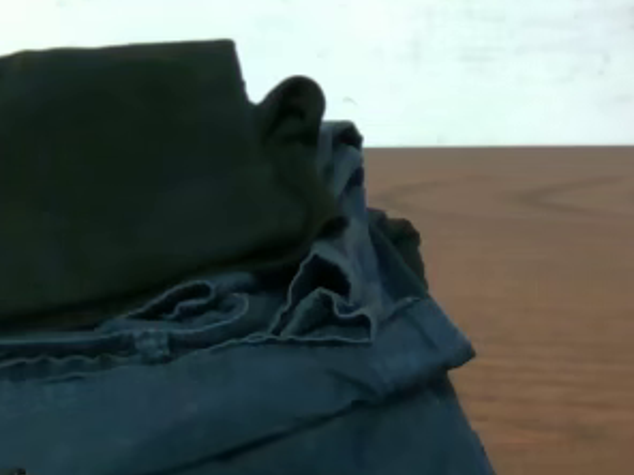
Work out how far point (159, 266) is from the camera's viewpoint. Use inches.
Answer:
~10.2 inches
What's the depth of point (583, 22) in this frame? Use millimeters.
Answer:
~555 millimeters
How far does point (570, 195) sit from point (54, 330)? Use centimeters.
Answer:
~40.5 centimeters
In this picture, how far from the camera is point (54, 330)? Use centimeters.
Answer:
~25.1 centimeters
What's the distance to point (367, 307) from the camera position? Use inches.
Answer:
~10.4 inches
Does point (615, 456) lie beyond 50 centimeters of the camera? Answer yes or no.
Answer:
no
